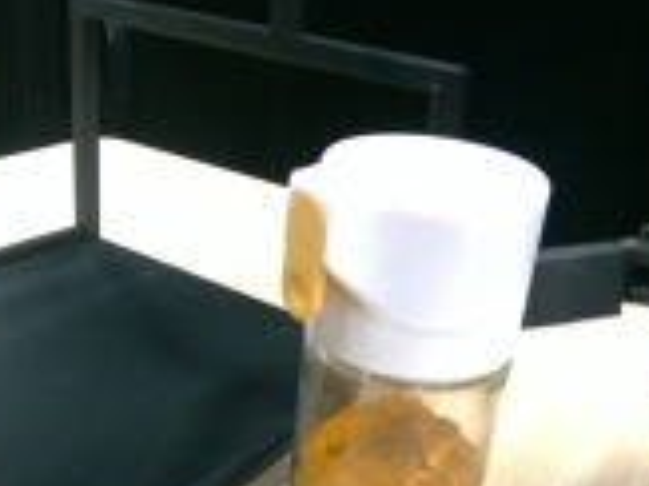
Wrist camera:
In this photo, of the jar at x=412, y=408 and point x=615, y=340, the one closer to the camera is the jar at x=412, y=408.
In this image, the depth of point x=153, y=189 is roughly fifty-six centimetres.
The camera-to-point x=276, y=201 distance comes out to fifty-six centimetres.
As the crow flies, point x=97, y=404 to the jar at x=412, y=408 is fourteen centimetres.
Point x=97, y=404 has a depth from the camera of thirty-one centimetres.
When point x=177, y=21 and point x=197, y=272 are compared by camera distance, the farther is point x=197, y=272.
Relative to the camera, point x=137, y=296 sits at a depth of thirty-nine centimetres.
